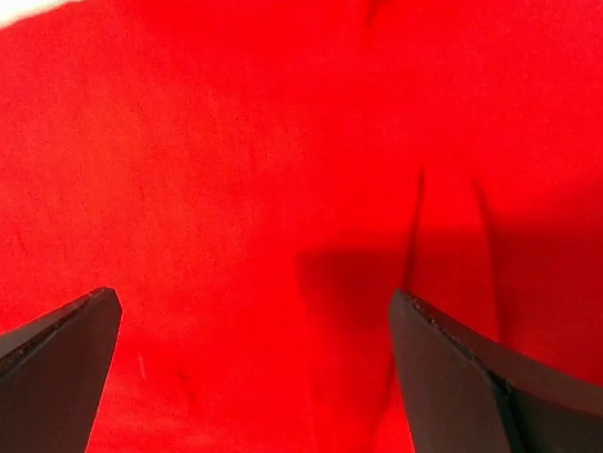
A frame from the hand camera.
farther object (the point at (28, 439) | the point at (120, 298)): The point at (120, 298).
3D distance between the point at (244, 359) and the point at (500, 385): 0.20 m.
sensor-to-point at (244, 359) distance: 0.26 m.
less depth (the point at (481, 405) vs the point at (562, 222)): The point at (481, 405).
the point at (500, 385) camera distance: 0.08 m.
